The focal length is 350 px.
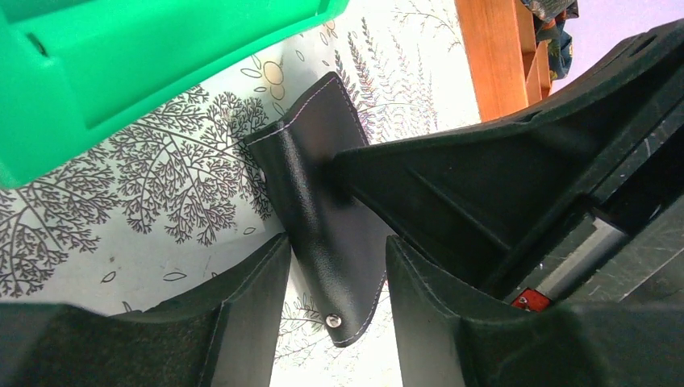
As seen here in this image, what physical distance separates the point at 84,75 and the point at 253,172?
0.081m

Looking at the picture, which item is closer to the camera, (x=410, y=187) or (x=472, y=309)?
(x=472, y=309)

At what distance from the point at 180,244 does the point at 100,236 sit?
0.024 meters

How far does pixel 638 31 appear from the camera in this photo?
1.712 ft

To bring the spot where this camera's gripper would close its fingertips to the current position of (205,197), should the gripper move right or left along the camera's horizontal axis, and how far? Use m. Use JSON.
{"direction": "left", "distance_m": 0.047}

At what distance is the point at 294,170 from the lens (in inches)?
5.39

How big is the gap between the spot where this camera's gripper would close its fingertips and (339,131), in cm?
5.2

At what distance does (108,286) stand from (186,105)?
0.062 meters

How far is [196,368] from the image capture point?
0.057 m

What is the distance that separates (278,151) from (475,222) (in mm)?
77

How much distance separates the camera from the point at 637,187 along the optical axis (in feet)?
0.337

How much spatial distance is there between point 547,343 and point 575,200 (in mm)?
82

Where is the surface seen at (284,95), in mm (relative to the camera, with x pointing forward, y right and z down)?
(153, -26, -45)

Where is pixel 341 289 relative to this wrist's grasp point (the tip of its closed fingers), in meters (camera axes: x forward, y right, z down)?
(0.008, 0.001, 0.023)

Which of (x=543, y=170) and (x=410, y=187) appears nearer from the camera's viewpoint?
(x=543, y=170)

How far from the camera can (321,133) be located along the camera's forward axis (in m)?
0.150

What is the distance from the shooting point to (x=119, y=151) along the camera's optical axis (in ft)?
0.332

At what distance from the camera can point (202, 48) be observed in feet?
0.272

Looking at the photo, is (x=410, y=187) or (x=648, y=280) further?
(x=410, y=187)

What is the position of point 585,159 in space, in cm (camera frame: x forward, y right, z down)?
(10.6, 7.4, -1.2)

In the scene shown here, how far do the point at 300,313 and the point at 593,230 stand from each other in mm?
120

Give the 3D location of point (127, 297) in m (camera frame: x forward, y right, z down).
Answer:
(0.103, -0.065, 0.030)

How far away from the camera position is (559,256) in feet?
0.343

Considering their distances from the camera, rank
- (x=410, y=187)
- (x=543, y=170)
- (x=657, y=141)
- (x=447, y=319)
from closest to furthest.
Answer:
(x=447, y=319) < (x=657, y=141) < (x=543, y=170) < (x=410, y=187)

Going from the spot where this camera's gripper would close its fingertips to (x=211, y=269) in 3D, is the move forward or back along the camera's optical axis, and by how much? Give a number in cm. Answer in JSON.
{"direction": "back", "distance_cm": 2.4}

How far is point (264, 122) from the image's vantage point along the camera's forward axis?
14.4cm

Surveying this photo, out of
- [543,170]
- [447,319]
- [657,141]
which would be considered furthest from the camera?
[543,170]
